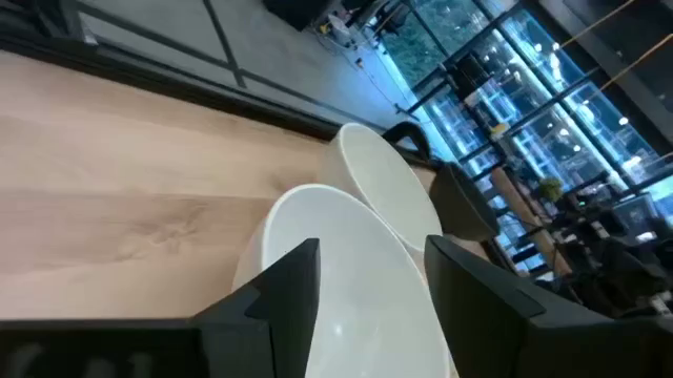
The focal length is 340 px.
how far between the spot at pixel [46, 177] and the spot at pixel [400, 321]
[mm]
223 millimeters
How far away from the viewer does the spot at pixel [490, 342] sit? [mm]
68 millimeters
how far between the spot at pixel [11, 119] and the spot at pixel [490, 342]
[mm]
238 millimeters
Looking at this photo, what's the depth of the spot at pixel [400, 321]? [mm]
235 millimeters
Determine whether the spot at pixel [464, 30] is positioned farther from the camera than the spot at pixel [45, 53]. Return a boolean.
true
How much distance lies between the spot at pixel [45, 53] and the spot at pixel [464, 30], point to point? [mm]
4554 millimeters
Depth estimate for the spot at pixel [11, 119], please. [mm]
175 millimeters
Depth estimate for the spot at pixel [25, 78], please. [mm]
193 millimeters
